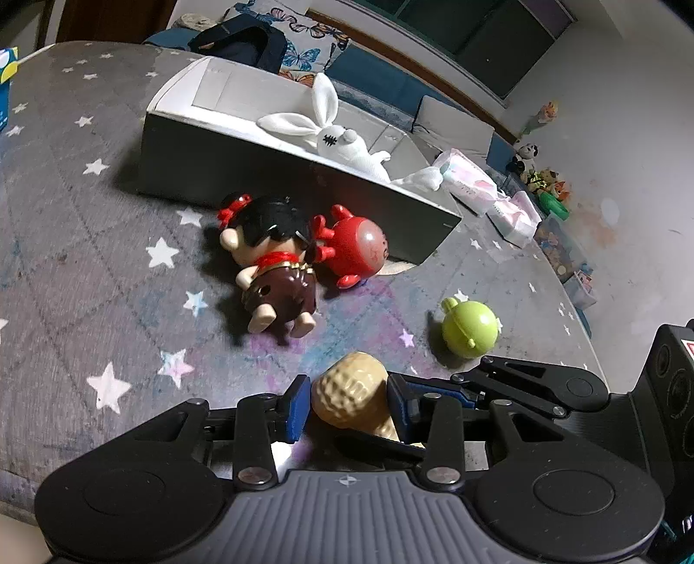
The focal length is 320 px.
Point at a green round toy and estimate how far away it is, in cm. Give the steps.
Position in the image: (471, 328)
Endpoints: (470, 359), (471, 300)
Apparent span = √((471 − 470)² + (359 − 300)²) = 59 px
Actual span ≈ 4.9 cm
Distance from the camera = focal length × actual span ÷ apparent span = 320 × 4.9 ÷ 59 = 26.6 cm
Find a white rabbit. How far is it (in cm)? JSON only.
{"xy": [343, 135], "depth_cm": 31.9}
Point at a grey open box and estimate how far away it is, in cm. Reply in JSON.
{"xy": [243, 174], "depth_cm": 20.8}
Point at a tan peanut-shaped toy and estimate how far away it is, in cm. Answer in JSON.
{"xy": [351, 393], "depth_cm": 14.9}
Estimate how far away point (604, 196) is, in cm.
164.8
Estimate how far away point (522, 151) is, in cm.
216.6
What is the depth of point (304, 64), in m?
1.265
